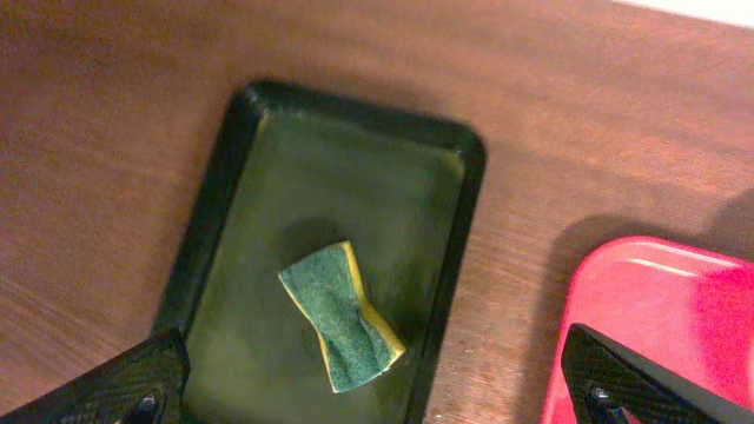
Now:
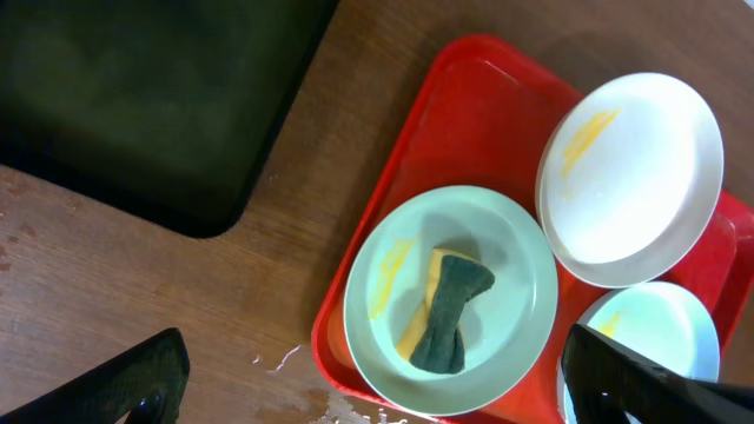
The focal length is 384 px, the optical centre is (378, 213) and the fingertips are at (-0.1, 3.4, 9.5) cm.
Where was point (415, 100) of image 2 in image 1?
[562, 318]
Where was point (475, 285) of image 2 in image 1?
out of view
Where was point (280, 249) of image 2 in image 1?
out of view
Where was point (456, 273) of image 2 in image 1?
out of view
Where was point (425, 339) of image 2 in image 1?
out of view
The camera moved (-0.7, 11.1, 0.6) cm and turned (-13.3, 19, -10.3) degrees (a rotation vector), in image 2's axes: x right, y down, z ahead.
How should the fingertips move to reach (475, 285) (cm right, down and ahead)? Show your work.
In image 1: out of view, so can't triangulate
Depth by eye ≈ 29.5 cm
Right of the camera = (x - centre x) · depth / focal length = (475 - 378) · 29.5 / 384 = 7.5 cm
Down from the camera = (y - centre y) · depth / focal length = (285 - 213) · 29.5 / 384 = 5.5 cm
From the fingertips = (right, down, depth) - fingertips = (7.5, 5.5, 29.5) - (-0.1, 3.4, 9.5) = (7.6, 2.1, 20.0) cm
If I closed now, would that point be between the fingertips? no
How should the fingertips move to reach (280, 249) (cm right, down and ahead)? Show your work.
In image 1: out of view, so can't triangulate
Depth by eye ≈ 28.7 cm
Right of the camera = (x - centre x) · depth / focal length = (280 - 378) · 28.7 / 384 = -7.3 cm
Down from the camera = (y - centre y) · depth / focal length = (249 - 213) · 28.7 / 384 = 2.7 cm
From the fingertips = (right, down, depth) - fingertips = (-7.3, 2.7, 28.7) - (-0.1, 3.4, 9.5) = (-7.2, -0.7, 19.2) cm
If I closed now, would that point be between the fingertips? no
